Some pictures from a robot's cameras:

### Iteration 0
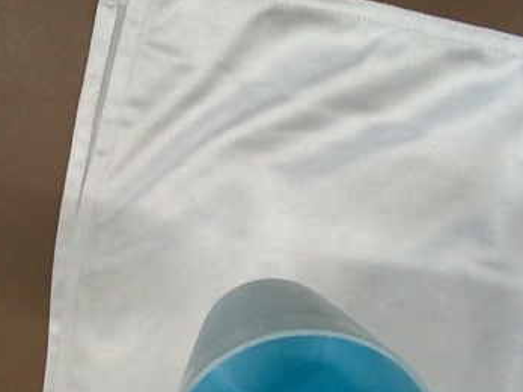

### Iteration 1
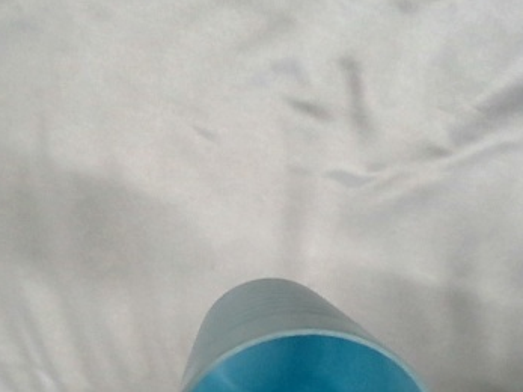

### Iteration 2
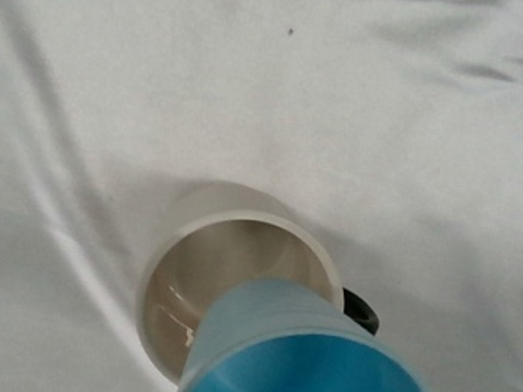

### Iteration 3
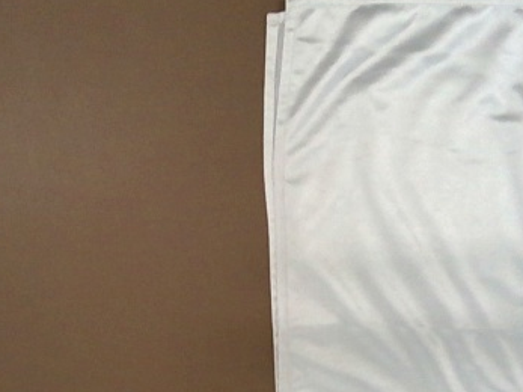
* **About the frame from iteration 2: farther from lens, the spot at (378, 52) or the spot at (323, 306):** The spot at (378, 52).
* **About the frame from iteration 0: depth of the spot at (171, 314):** 343 mm.
